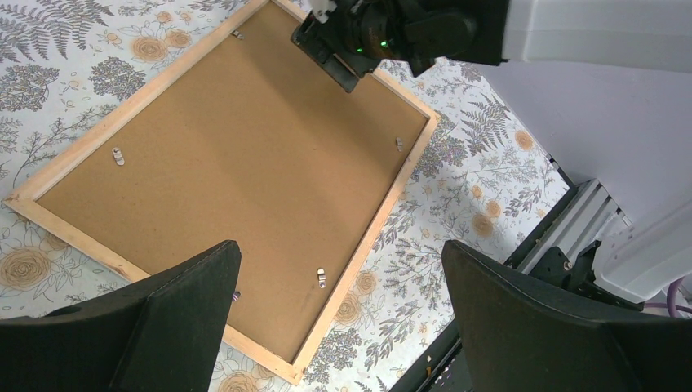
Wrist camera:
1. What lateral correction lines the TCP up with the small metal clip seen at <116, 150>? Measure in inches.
10.1 in left.
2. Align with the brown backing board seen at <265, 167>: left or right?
Left.
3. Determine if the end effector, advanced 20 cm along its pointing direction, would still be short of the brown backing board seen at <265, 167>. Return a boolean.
True
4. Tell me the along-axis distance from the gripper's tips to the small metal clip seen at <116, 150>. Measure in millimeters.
210 mm.
